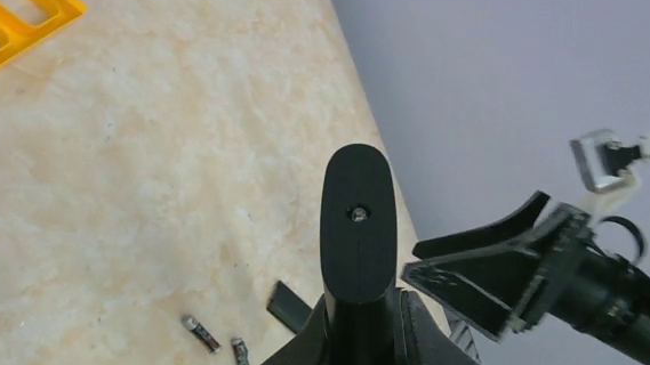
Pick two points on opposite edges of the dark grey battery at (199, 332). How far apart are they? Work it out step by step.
Physical size ≈ 4.3 cm
Endpoints: (183, 316), (218, 350)
Size in pixels = √((218 − 183)² + (350 − 316)²) = 49 px
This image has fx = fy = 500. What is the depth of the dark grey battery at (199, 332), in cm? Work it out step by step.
Distance from the camera = focal length × physical size ÷ size in pixels = 500 × 4.3 ÷ 49 = 43.9 cm
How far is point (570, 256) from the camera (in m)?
0.311
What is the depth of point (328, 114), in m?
0.708
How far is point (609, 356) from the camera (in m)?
0.822
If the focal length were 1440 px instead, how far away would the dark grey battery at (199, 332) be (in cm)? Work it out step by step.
Distance from the camera = focal length × physical size ÷ size in pixels = 1440 × 4.3 ÷ 49 = 126.4 cm
